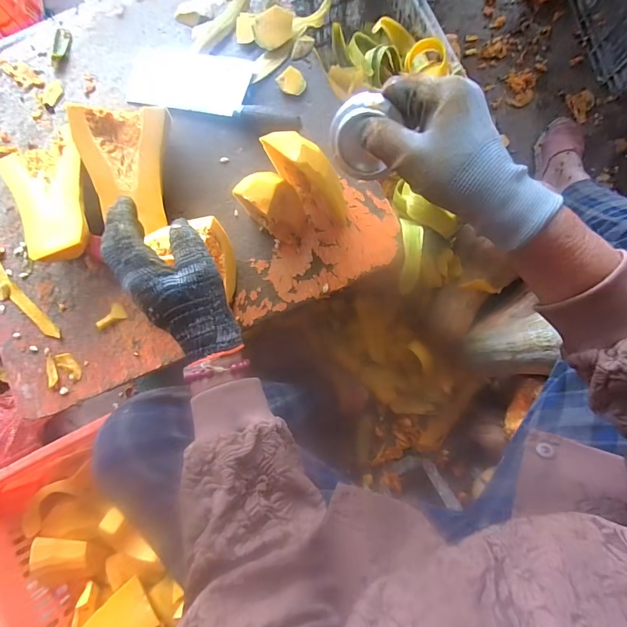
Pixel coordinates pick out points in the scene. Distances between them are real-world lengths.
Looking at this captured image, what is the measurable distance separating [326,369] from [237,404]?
0.470 metres

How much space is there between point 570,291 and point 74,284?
1.923 feet

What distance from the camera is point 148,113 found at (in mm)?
479

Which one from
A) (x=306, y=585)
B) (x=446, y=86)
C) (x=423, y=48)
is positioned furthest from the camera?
(x=423, y=48)

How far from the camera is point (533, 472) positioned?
14.29 inches

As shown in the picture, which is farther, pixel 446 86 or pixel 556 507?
pixel 556 507

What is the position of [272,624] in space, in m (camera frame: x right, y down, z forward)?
(-0.027, 0.210, 0.244)

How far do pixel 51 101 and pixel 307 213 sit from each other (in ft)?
1.457

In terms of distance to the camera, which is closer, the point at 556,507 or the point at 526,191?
the point at 526,191

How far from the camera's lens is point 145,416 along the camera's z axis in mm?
347

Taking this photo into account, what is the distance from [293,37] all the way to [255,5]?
0.271ft

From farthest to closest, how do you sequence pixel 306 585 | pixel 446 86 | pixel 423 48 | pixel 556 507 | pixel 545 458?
1. pixel 423 48
2. pixel 545 458
3. pixel 556 507
4. pixel 306 585
5. pixel 446 86

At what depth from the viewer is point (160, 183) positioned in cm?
49.0

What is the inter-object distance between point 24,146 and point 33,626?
693 millimetres

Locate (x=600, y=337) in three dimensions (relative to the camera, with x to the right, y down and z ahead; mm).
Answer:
(209, 17, 263)

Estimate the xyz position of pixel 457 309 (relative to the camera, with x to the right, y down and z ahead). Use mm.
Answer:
(281, -8, 705)

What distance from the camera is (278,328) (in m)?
0.797

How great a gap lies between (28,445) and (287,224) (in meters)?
0.664

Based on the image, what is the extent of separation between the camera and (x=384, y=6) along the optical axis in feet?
2.155

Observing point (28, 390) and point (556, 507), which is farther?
point (28, 390)

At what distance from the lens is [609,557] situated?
21.3 centimetres

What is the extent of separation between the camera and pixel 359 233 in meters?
0.499

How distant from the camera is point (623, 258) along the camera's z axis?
23.8cm
